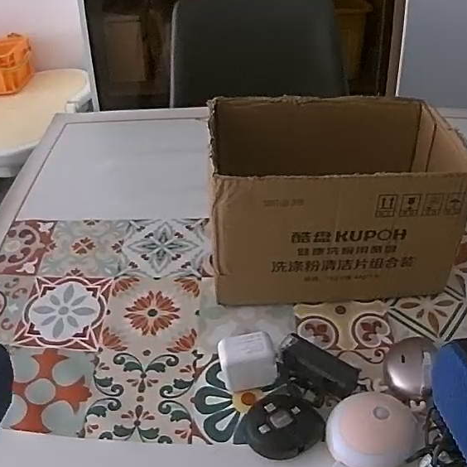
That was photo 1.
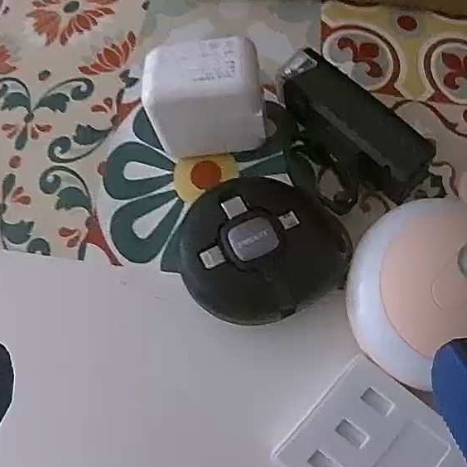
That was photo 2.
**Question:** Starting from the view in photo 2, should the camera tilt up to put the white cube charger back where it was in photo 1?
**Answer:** yes

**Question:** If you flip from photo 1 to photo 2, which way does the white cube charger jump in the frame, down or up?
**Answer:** up

